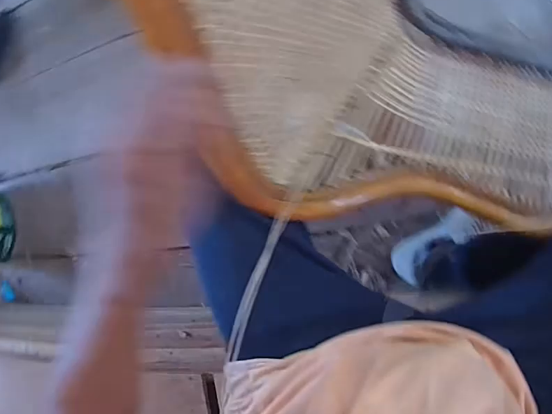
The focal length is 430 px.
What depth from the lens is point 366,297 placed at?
1.489 feet

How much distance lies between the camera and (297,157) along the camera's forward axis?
1.641 ft

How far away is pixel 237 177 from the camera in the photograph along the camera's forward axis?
42.5 centimetres

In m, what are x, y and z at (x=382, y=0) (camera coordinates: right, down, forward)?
(0.159, -0.283, 0.544)

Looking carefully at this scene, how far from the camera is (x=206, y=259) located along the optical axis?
51.1 centimetres

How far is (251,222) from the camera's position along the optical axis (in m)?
0.506

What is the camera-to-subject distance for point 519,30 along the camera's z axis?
76.1 cm

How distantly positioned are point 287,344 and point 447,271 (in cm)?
35.2

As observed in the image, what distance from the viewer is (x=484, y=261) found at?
612 mm

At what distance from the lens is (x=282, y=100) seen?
0.431m

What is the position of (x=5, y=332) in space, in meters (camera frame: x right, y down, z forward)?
(-0.716, 0.366, 0.969)

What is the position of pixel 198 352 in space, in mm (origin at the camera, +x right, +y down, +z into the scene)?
(-133, 268, 745)

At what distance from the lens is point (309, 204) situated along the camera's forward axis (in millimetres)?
562
